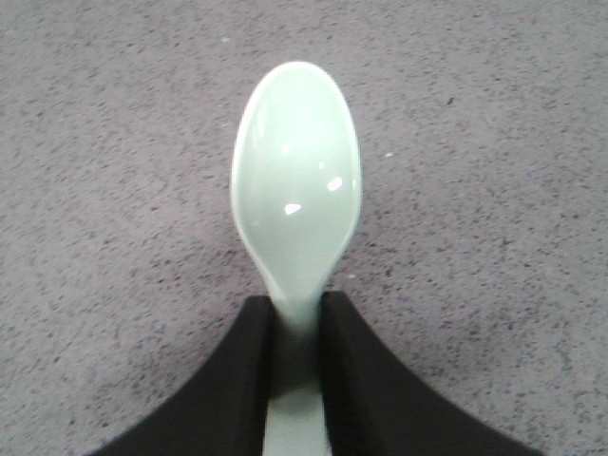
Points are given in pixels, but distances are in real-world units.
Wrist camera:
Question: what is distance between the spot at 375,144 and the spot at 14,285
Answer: 225 millimeters

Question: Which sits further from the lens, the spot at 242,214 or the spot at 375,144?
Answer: the spot at 375,144

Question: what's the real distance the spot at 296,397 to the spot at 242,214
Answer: 46 millimeters

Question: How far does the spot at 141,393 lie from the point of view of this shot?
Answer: 248 millimeters

